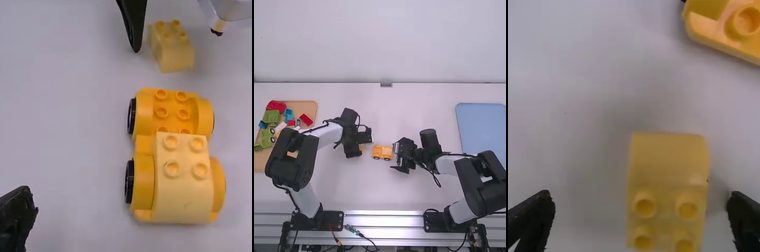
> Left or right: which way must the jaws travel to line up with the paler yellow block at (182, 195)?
Right.
